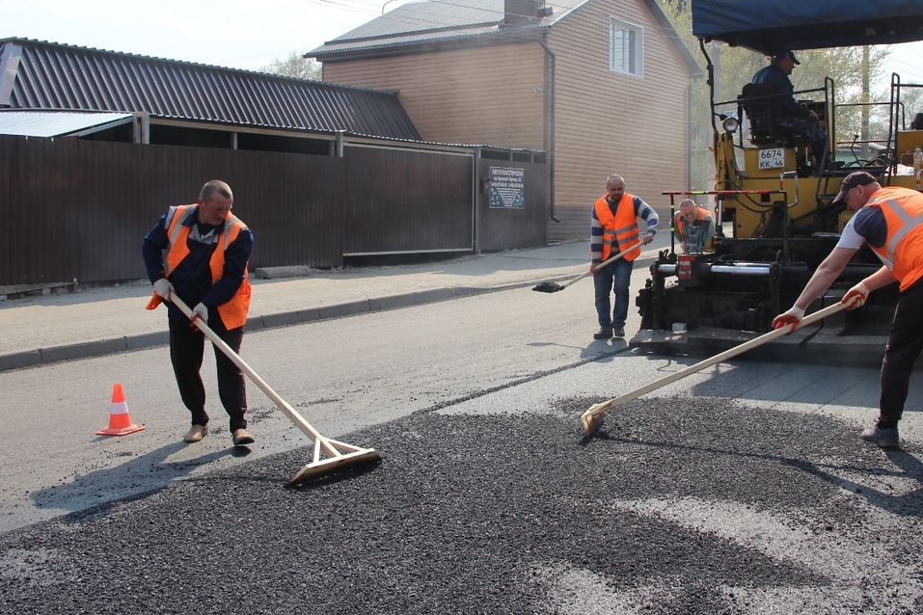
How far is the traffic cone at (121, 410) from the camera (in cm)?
588.7
